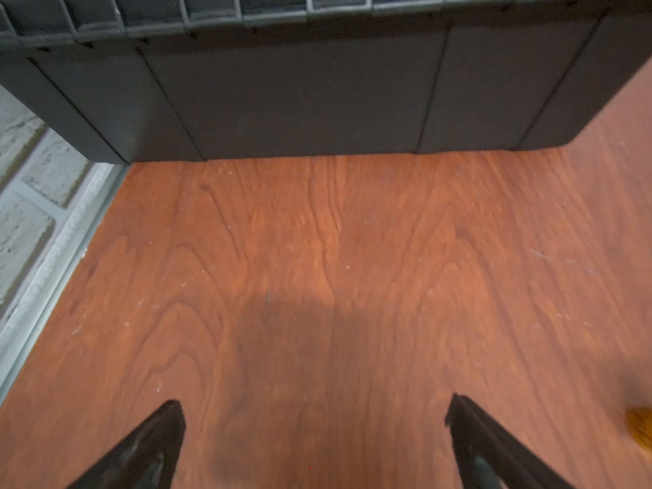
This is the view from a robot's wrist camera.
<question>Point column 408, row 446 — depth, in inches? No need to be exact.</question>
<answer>Roughly 5 inches.</answer>
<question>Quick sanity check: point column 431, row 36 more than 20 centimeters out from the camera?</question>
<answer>no</answer>
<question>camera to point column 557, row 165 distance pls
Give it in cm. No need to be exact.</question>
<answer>21 centimeters or so.</answer>
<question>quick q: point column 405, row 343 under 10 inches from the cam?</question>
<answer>yes</answer>
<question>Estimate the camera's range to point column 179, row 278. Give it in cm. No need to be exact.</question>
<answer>Depth: 19 centimeters.</answer>
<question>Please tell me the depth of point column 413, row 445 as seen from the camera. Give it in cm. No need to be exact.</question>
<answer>I'd estimate 14 centimeters.</answer>
